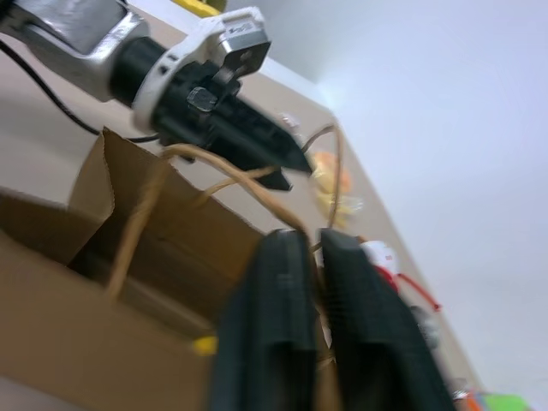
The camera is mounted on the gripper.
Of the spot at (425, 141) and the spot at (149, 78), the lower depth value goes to the spot at (149, 78).
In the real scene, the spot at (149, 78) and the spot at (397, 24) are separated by 0.76 m, point to point.
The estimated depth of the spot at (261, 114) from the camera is 0.21 m.
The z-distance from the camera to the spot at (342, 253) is 0.08 m.
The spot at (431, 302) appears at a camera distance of 0.60 m.
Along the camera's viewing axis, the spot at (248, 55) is 0.22 m out.
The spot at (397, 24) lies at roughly 0.77 m from the camera.
